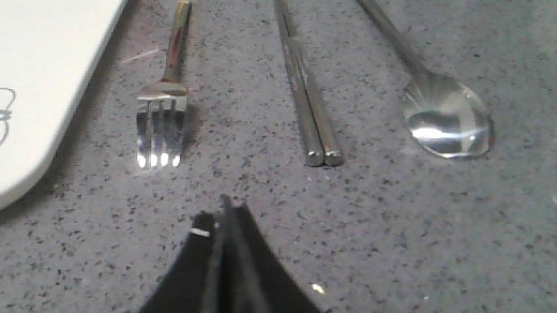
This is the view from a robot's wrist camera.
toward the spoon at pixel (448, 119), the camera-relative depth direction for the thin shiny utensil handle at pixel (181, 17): closer
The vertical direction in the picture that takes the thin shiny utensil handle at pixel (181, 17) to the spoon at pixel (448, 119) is down.
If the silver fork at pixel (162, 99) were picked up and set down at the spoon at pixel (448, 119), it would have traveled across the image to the right.
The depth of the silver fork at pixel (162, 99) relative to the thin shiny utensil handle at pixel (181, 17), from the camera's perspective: closer.
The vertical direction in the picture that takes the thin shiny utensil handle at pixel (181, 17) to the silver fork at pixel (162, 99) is down.
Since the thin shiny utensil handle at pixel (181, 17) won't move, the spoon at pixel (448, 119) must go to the left in the image to meet it.
